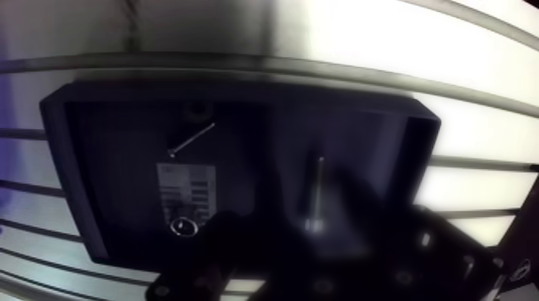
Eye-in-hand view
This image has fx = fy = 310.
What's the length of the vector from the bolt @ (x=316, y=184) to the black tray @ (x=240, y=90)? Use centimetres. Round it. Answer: About 7 cm.
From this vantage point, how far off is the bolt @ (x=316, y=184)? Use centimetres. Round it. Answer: About 18 cm.
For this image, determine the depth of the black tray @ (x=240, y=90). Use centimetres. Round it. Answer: About 15 cm.
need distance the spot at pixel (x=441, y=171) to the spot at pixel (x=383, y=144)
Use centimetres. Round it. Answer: About 6 cm.
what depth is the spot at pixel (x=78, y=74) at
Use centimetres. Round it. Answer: About 15 cm.
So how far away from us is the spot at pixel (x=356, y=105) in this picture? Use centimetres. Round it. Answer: About 14 cm.
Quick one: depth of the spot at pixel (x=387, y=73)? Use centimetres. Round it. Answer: About 16 cm.
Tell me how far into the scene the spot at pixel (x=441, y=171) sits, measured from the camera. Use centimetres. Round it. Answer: About 19 cm.
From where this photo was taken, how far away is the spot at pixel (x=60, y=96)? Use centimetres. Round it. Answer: About 13 cm.
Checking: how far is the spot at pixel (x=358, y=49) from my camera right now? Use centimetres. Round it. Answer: About 15 cm.
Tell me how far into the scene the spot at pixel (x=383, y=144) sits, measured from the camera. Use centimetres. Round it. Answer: About 17 cm.
